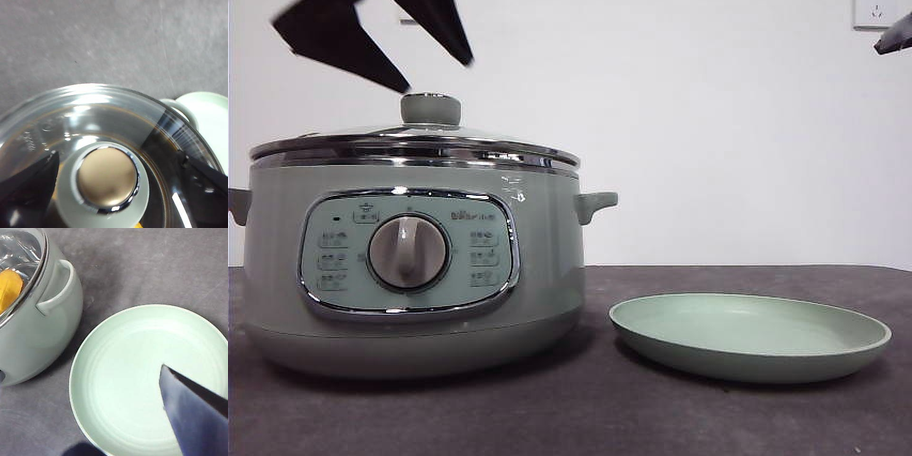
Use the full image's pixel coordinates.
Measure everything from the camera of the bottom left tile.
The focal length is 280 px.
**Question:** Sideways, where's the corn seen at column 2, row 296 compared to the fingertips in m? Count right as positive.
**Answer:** -0.120

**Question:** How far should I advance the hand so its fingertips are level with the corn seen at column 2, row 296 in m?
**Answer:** 0.299

